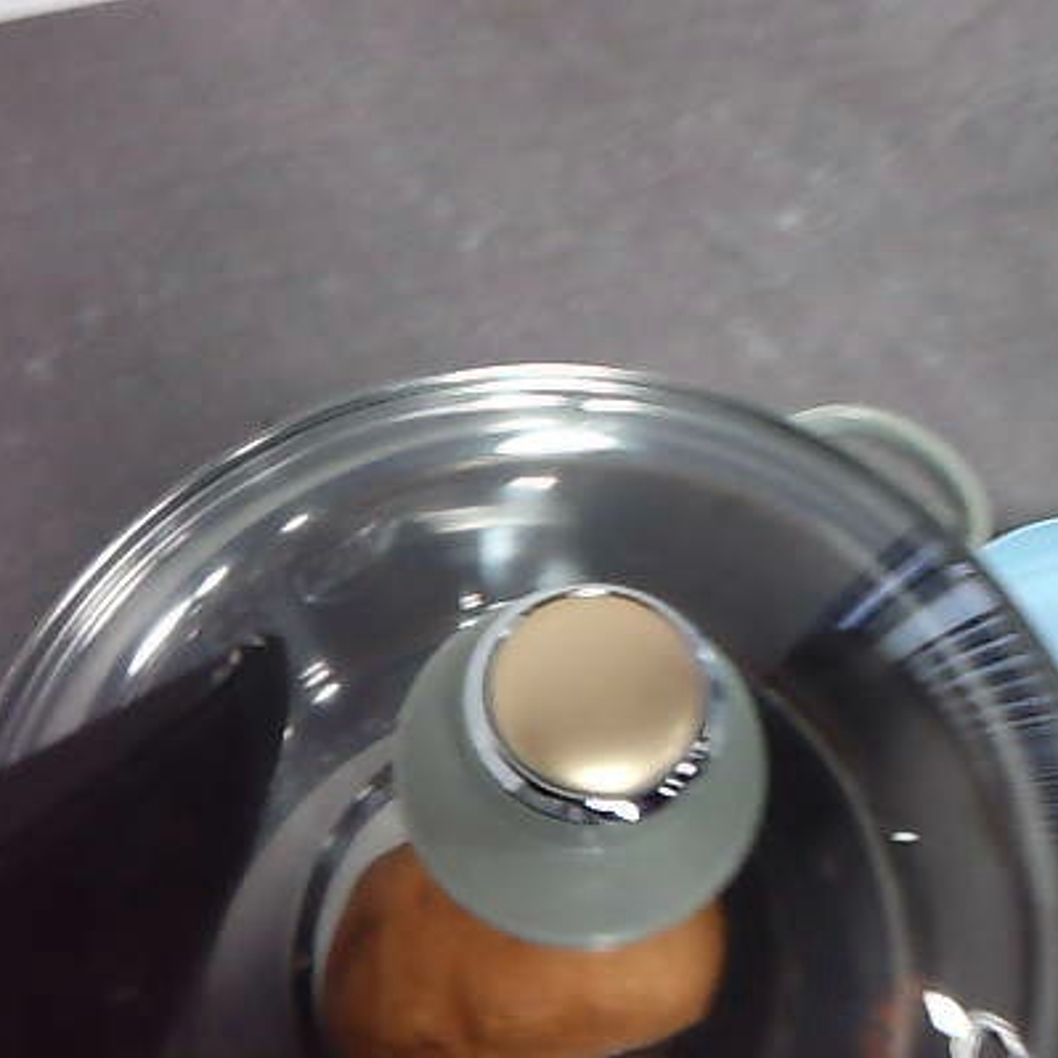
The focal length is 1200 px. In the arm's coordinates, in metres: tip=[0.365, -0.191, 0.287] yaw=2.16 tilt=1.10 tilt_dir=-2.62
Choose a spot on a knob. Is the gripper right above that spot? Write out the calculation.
Knob: pixel (587, 759)
Going straight down, the gripper lands at: (603, 1007)
Offset right in the image: about -0.006 m
Offset up in the image: about 0.028 m
Image right, in the arm's axes = (cos(yaw), sin(yaw)) = (cos(2.16), sin(2.16)) = (-0.556, 0.831)
Image up, in the arm's axes = (-sin(yaw), cos(yaw)) = (-0.831, -0.556)
Move = offset right * image right + offset up * image up = -0.006 * (-0.556, 0.831) + 0.028 * (-0.831, -0.556) = (-0.020, -0.021) m
New position = tip + move = (0.365, -0.191) + (-0.020, -0.021) = (0.345, -0.212) m
Distance to move = sqrt((-0.020)^2 + (-0.021)^2) = 0.029 m
Lined up (within 0.02 m)? 0.029 >= 0.02, so no
